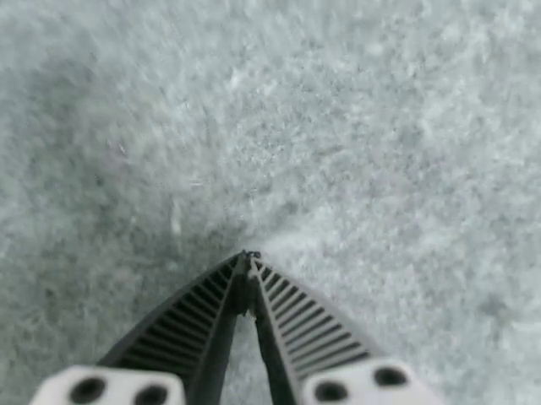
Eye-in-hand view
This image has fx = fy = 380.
- Nearer to camera: the spot at (480, 97), or the spot at (345, 389)?
= spot at (345, 389)
- How far apart, point to point, are the spot at (176, 205) and the spot at (348, 154)? [cm] Number only.
= 6.6
- What is the true 3D distance from the spot at (480, 97) to the spot at (491, 347)? [cm] Number only.
= 8.4
